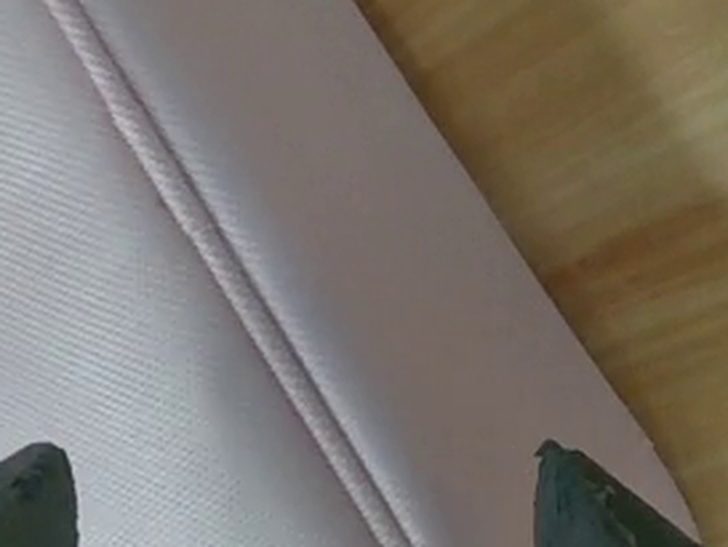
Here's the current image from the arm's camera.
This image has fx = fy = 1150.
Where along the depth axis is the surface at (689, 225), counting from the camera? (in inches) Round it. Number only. 9
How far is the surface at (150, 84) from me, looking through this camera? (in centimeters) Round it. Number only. 19
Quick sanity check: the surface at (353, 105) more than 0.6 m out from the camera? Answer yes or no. No
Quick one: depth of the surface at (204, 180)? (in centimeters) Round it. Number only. 19
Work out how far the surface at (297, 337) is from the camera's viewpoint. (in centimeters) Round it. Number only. 18
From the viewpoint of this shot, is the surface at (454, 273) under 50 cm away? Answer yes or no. Yes
